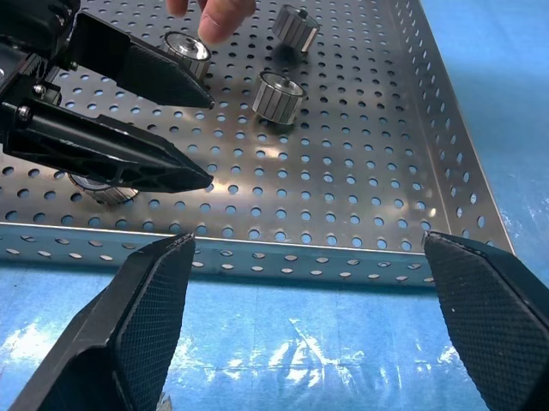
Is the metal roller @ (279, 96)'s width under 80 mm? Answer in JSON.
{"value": true}
